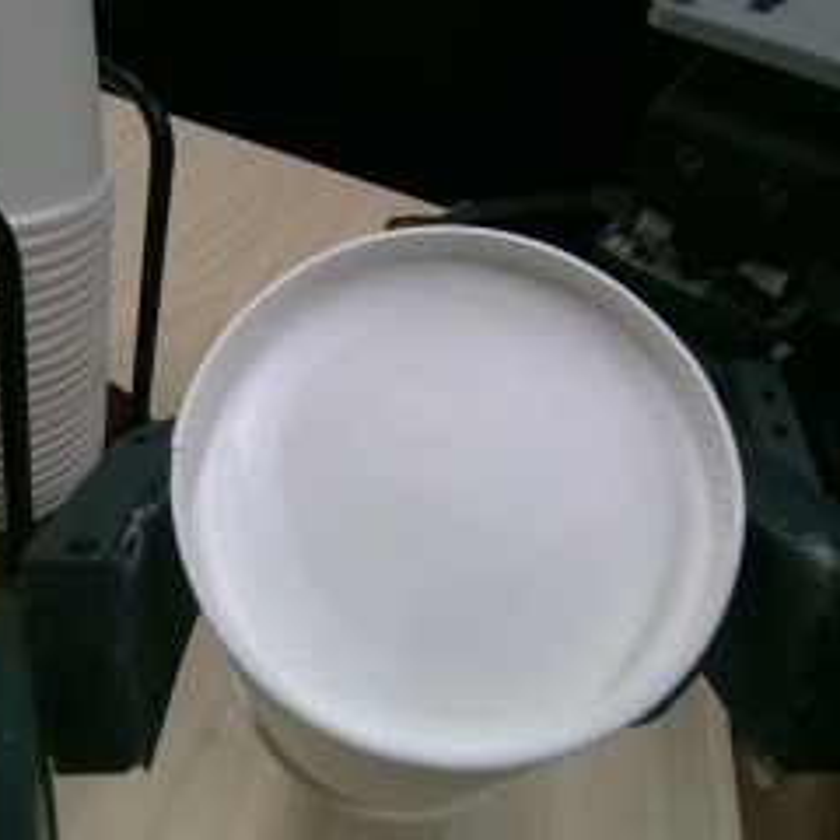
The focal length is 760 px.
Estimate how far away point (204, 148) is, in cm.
48.8
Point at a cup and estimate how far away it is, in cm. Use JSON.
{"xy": [460, 498], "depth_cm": 7.7}
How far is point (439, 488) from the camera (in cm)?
7.8
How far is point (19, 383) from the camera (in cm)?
17.1
